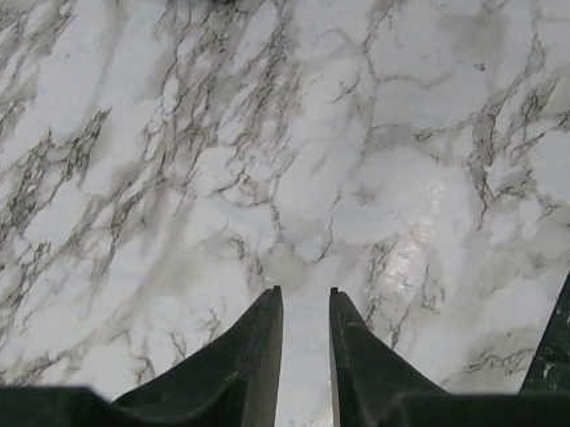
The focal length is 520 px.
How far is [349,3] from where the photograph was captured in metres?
0.426

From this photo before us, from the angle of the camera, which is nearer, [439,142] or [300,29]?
[439,142]

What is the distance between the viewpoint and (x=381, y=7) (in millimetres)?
417

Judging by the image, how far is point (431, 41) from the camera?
1.286 ft

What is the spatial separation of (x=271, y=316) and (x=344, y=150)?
0.268 meters

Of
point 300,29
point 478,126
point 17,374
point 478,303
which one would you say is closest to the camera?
point 478,303

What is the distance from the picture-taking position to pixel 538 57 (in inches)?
14.27

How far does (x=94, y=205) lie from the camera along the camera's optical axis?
0.420 metres

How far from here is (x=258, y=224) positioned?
374mm

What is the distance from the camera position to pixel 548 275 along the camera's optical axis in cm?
30.6

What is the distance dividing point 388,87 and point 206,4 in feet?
0.618

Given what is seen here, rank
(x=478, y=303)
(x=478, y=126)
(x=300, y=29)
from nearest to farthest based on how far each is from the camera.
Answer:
(x=478, y=303) < (x=478, y=126) < (x=300, y=29)

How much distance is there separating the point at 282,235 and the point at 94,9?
303mm

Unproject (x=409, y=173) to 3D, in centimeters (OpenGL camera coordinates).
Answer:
(8.7, 2.8, -35.7)

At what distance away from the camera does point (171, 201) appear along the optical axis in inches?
15.81

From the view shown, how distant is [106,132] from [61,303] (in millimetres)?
144

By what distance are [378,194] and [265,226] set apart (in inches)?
3.28

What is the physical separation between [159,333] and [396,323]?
16.3 centimetres

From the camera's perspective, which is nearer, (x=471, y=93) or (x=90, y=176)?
(x=471, y=93)

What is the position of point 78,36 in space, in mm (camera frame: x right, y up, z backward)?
(-188, 162, -496)

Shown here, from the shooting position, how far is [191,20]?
1.530 feet

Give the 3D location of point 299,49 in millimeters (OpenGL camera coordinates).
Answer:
(12, 131, -423)

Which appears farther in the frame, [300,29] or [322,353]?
[300,29]
